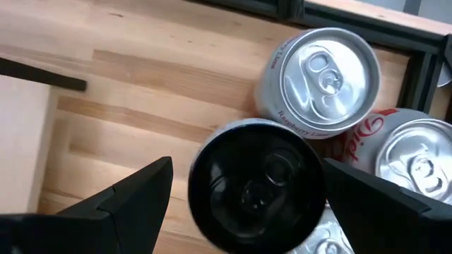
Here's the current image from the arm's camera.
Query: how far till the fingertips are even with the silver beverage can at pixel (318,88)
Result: 0.017m
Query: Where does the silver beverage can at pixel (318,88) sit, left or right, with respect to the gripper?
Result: right
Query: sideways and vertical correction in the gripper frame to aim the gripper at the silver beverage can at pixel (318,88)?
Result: right: 0.033m / up: 0.034m
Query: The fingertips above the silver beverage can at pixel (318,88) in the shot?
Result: no
